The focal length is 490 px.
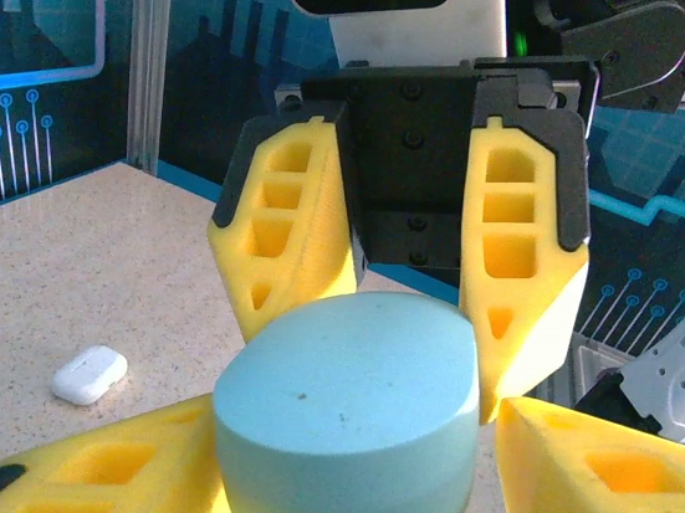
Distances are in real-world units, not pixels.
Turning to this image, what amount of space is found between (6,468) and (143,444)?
16mm

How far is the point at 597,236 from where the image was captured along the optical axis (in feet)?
2.140

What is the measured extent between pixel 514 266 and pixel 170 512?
0.076m

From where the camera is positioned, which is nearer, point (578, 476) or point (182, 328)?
point (578, 476)

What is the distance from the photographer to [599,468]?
0.066 meters

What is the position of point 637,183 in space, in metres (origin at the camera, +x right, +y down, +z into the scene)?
(0.385, -0.096, 0.608)

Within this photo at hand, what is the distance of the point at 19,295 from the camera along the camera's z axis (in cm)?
52.4

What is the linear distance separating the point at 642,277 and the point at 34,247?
2.587 ft

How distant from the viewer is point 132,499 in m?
0.058

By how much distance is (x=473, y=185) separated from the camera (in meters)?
0.104

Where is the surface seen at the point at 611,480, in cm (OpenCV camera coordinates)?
(3.8, 3.1, 6.6)

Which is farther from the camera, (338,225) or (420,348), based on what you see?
(338,225)

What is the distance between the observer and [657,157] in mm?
588

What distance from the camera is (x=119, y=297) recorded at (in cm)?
55.6

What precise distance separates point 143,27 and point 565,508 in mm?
846

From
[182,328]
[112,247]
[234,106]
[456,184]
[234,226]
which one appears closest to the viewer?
[234,226]

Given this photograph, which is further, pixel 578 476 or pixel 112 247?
pixel 112 247

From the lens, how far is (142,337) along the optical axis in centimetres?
51.6

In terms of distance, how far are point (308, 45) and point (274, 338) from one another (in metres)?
0.683

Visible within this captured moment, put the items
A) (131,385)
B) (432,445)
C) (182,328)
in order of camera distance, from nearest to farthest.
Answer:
(432,445) → (131,385) → (182,328)

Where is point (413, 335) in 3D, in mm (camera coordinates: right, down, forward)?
(12, 13, 82)

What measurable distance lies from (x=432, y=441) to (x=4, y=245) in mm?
662

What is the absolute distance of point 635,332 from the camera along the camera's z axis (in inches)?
27.05
